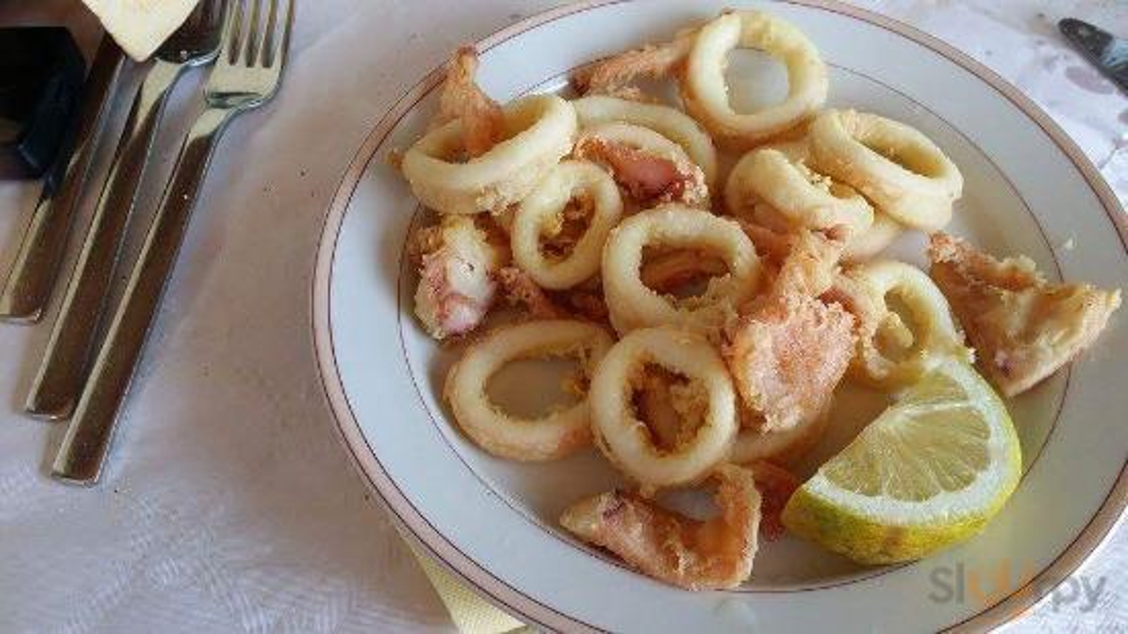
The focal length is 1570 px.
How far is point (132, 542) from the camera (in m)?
0.47
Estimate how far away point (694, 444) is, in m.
0.45
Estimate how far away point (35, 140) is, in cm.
53.4
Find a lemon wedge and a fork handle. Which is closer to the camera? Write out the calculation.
Lemon wedge: at (915, 472), depth ≈ 43.4 cm
Fork handle: at (138, 310), depth ≈ 50.3 cm
Depths: 43.4 < 50.3
Closer to the camera: lemon wedge
